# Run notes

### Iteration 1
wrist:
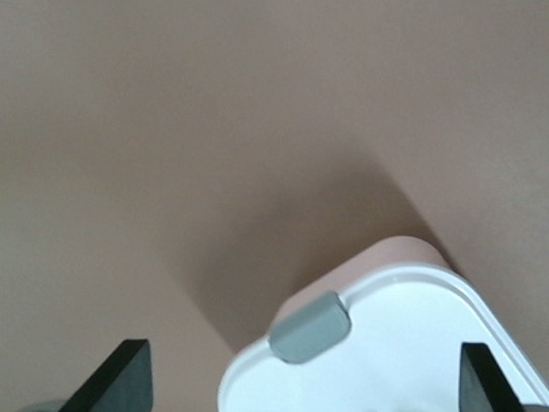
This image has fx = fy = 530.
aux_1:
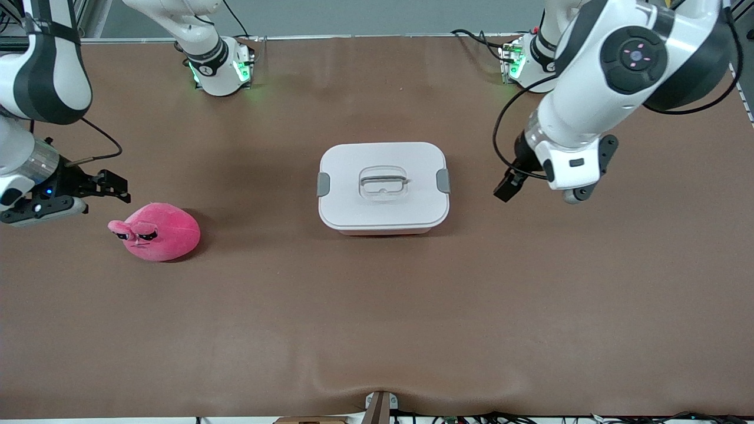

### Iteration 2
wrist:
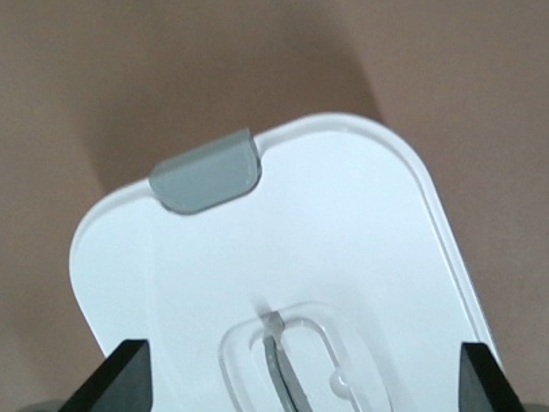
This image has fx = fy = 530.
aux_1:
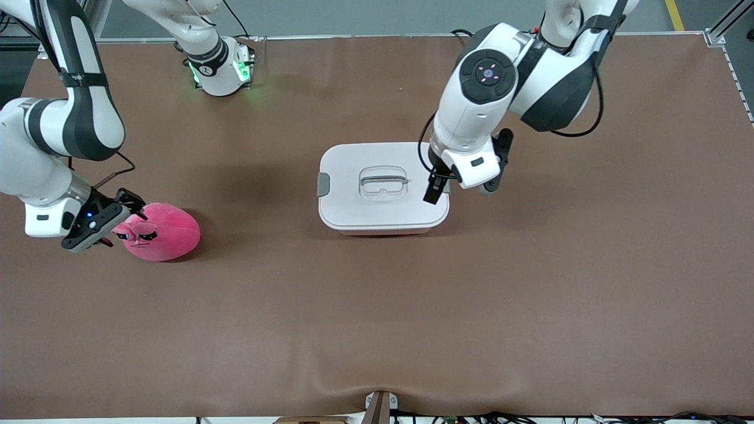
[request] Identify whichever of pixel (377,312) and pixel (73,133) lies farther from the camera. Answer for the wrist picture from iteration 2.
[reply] pixel (73,133)
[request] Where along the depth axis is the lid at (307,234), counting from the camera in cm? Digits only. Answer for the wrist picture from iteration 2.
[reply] 30.3
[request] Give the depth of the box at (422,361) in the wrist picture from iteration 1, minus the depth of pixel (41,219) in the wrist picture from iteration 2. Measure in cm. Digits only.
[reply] -12.1
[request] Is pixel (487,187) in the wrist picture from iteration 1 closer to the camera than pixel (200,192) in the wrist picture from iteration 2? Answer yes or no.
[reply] no
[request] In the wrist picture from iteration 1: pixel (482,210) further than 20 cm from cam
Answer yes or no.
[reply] yes
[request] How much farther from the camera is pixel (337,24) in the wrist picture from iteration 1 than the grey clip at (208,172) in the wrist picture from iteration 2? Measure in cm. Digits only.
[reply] 18.0
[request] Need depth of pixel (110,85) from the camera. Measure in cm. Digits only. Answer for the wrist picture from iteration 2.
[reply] 46.3
